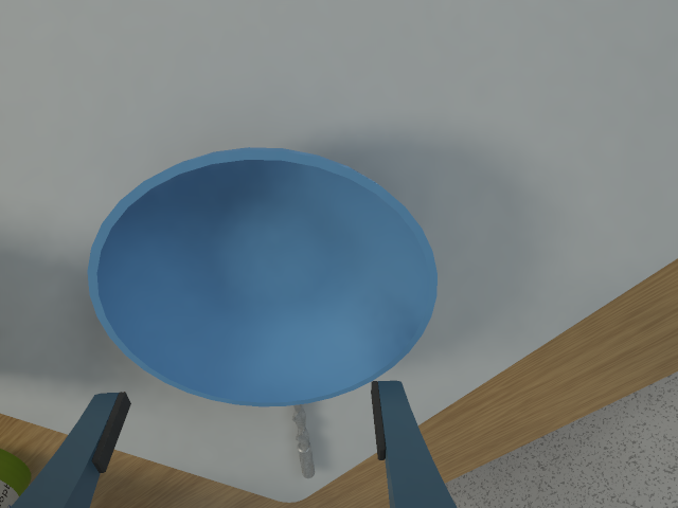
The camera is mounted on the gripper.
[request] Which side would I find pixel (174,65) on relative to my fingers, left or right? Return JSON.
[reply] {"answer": "left"}
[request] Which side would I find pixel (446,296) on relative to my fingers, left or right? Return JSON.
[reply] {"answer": "right"}
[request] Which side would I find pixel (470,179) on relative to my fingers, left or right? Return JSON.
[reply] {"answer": "right"}
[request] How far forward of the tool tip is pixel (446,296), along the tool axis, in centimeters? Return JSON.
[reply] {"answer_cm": 7.2}
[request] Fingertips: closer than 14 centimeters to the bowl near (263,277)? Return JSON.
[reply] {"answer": true}
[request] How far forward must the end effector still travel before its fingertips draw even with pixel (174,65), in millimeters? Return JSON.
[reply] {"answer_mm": 66}
